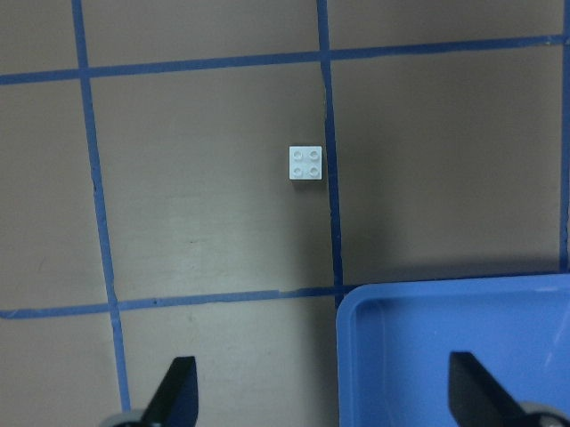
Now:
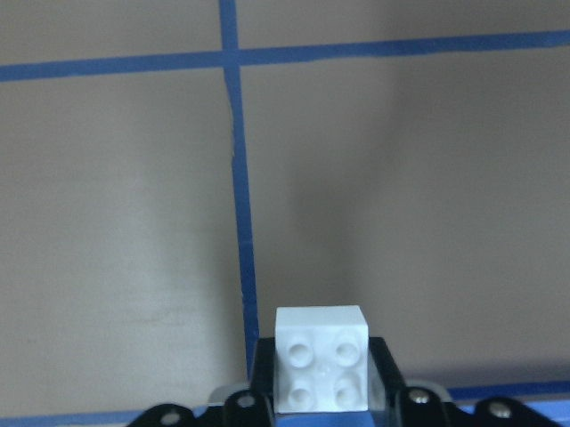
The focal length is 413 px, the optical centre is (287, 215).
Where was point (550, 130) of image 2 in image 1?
[524, 98]
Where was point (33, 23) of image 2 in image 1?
[203, 36]
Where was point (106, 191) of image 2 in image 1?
[245, 141]
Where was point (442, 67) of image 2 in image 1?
[455, 60]
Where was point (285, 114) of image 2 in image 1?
[358, 91]
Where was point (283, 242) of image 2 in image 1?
[356, 173]
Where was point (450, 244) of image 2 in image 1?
[462, 172]
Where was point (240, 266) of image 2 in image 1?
[328, 189]
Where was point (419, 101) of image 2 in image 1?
[441, 81]
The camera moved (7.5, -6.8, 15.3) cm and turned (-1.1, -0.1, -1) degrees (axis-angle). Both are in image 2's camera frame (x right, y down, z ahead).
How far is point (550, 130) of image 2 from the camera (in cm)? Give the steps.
Same point in image 1: (524, 98)
Lens distortion: small
With the camera's turn undone = (524, 98) rotated by (1.1, 0.1, 1) degrees = (528, 93)
Parallax in y = 93 - 130 = -37 px
Pixels from centre = 93 - 215 = -122 px
Depth = (focal length * move down - pixels from centre * move ahead) / parallax = (413 * (-6.8) - (-122) * 15.3) / (-37) = (-2808.4 - (-1866.6)) / (-37) = -941.8 / (-37) = 25.5 cm
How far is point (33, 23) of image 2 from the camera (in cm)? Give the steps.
Same point in image 1: (203, 36)
Lens distortion: small
With the camera's turn undone = (203, 36) rotated by (1.1, 0.1, 1) degrees = (206, 25)
Parallax in x = 206 - 33 = 173 px
Pixels from centre = 206 - 287 = -81 px
Depth = (focal length * move right - pixels from centre * move ahead) / parallax = (413 * 7.5 - (-81) * 15.3) / 173 = (3097.5 - (-1239.3)) / 173 = 4336.8 / 173 = 25.1 cm
